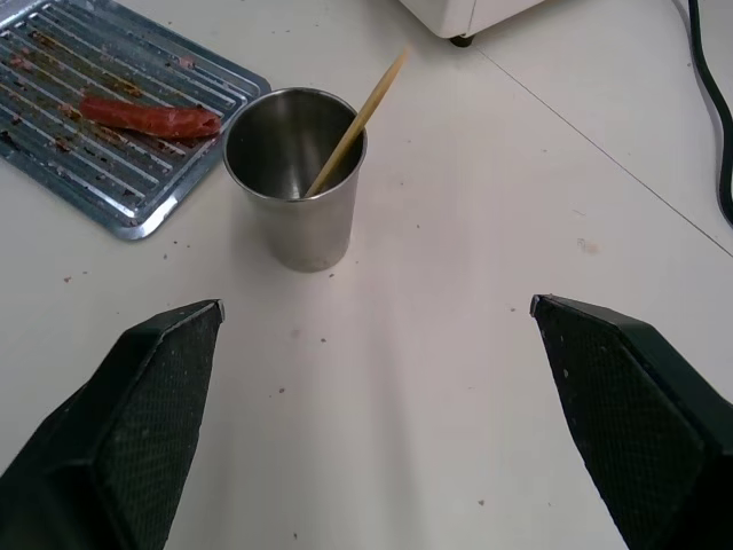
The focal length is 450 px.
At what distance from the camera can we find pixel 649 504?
0.064 meters

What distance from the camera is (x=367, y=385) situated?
0.248 meters

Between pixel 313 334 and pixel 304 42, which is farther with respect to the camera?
pixel 304 42

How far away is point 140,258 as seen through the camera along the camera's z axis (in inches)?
11.04

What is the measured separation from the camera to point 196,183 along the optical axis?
11.84 inches

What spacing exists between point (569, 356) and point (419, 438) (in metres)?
0.162

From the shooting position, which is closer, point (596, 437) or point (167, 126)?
point (596, 437)

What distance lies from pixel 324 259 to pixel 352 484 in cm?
12.2

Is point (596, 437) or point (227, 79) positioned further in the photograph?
point (227, 79)

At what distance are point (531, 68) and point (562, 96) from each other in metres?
0.037

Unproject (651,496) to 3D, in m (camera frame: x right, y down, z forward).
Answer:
(0.042, 0.032, 0.064)

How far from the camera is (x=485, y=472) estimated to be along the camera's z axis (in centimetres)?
22.6

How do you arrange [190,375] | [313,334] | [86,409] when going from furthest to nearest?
[313,334]
[190,375]
[86,409]

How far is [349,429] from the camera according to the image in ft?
0.773

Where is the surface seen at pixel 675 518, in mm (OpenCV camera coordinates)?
(43, 33, 60)

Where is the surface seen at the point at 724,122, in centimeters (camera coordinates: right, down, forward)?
(28.4, -11.8, 34.4)

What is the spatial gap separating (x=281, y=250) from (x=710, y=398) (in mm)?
221

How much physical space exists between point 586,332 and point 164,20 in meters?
0.434

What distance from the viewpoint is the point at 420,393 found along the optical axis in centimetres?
24.6

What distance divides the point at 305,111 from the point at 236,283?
10.8 centimetres

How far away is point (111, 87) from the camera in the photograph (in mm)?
332

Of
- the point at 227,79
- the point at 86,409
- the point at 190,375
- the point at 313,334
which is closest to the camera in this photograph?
the point at 86,409

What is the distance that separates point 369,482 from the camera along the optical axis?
223 millimetres
